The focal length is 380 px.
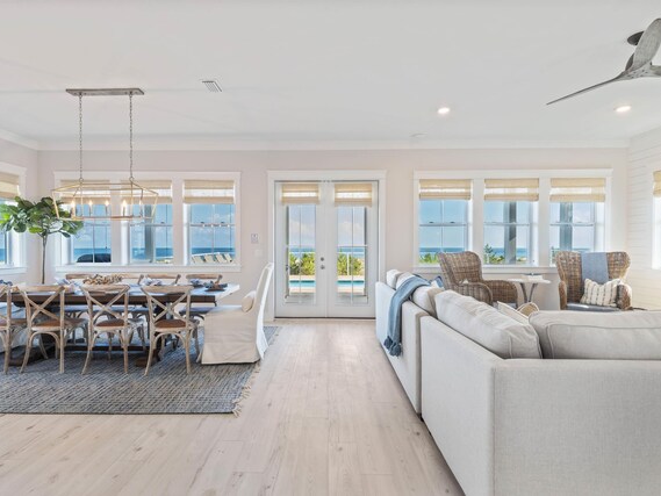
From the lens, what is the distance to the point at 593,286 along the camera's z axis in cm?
520

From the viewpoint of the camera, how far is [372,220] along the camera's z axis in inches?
239

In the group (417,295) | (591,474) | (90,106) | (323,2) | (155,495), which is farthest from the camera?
(90,106)

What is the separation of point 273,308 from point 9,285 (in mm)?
3287

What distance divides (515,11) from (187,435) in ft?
11.8

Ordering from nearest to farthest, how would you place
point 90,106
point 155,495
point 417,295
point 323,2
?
point 155,495 → point 323,2 → point 417,295 → point 90,106

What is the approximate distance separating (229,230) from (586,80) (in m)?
4.82

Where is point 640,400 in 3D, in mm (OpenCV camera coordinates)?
(1201, 590, 1514)

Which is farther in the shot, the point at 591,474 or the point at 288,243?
the point at 288,243

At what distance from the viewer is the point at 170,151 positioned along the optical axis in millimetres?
5812

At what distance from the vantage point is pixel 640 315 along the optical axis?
1.77 m

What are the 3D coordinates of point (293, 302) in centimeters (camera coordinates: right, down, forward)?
(-61, 88, 610)

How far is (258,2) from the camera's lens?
8.09ft

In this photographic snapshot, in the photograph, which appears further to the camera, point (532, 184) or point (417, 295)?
point (532, 184)

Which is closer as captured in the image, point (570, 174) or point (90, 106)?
point (90, 106)

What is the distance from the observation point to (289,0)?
2.45 m

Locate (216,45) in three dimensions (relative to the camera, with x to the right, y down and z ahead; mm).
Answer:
(-913, -1617, 2988)

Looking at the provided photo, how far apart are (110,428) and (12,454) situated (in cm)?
53

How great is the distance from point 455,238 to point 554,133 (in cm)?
200

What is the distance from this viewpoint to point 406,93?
403 centimetres

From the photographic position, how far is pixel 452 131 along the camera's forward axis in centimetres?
542

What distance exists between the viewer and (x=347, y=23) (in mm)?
2727

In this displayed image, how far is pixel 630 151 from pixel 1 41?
7.67 meters
